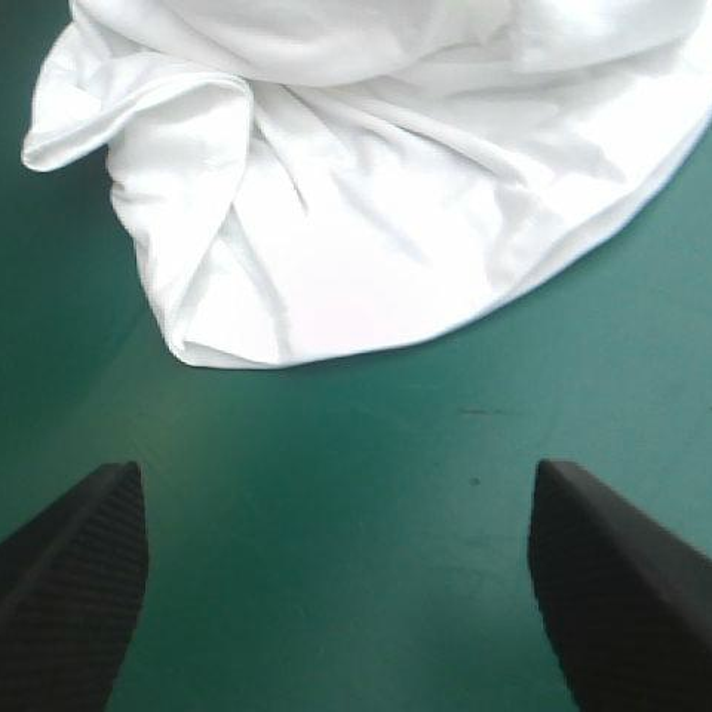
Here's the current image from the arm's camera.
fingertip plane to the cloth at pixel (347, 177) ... 212 millimetres.
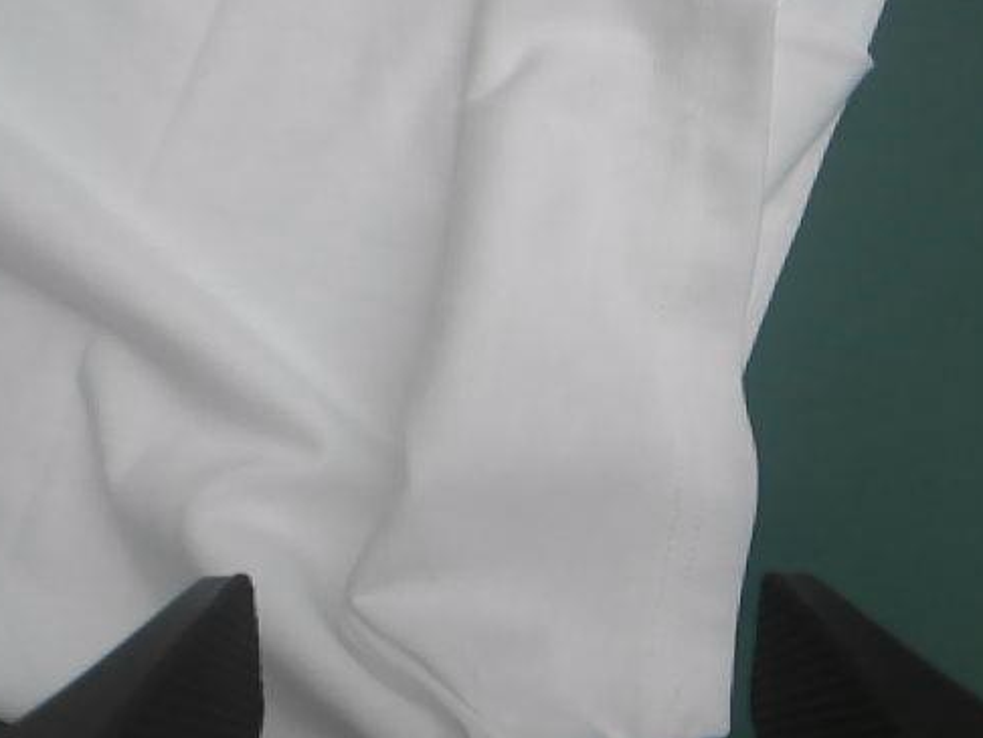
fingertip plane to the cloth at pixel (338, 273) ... 151 millimetres.
